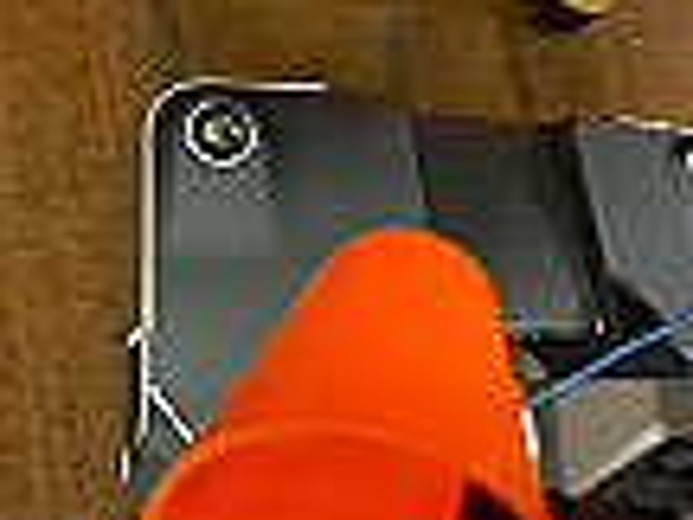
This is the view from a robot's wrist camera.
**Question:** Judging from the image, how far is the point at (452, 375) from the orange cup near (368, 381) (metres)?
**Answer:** About 0.019 metres

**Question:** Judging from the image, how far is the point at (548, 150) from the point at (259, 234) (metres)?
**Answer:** About 0.324 metres

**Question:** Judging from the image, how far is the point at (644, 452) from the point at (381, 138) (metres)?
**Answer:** About 0.331 metres

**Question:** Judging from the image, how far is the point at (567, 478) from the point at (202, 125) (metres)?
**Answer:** About 0.404 metres

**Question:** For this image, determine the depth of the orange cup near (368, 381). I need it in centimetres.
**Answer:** About 11.1 centimetres

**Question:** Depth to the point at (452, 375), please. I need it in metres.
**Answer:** About 0.119 metres

